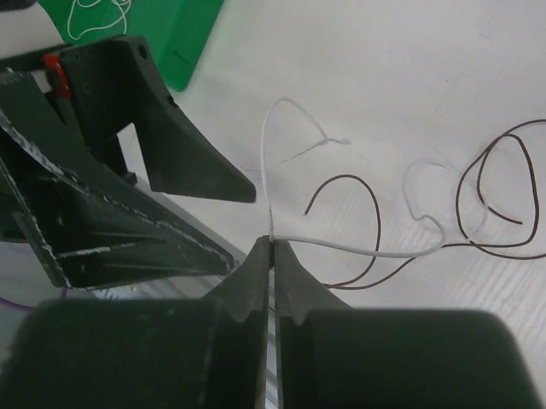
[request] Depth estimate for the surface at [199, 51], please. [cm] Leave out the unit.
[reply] 41.9
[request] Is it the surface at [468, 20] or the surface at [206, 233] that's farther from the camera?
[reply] surface at [206, 233]
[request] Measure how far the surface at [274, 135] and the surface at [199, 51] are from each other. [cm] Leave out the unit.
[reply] 16.5
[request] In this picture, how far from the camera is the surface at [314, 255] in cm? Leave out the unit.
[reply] 32.0
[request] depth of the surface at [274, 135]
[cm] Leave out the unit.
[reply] 35.8
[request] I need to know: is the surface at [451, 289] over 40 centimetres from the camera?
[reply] No
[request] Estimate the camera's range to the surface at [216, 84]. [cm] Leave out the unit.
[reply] 40.6
